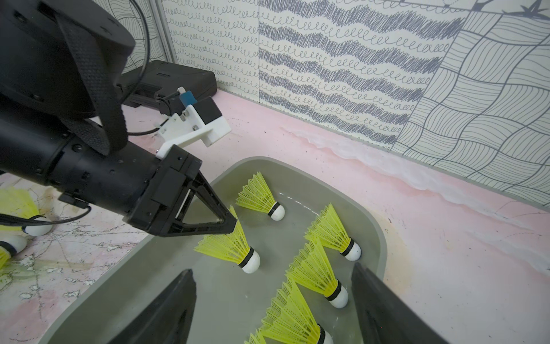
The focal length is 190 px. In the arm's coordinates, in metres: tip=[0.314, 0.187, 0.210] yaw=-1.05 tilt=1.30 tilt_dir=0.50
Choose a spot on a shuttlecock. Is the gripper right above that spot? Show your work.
Shuttlecock: pixel (255, 198)
Where the gripper would land: (263, 338)
Gap right in the picture: about -0.021 m
Gap up in the picture: about 0.164 m
Picture right, in the arm's axes = (cos(yaw), sin(yaw)) = (cos(-1.05), sin(-1.05)) = (0.498, -0.867)
Picture up, in the arm's axes = (-sin(yaw), cos(yaw)) = (0.867, 0.498)
Move = gap right * picture right + gap up * picture up = -0.021 * (0.498, -0.867) + 0.164 * (0.867, 0.498) = (0.132, 0.100) m
Goal = tip + move = (0.314, 0.187) + (0.132, 0.100) = (0.446, 0.287) m
Distance to move = sqrt(0.132^2 + 0.100^2) = 0.166 m
Lined up (within 0.02 m)? 0.166 >= 0.02, so no
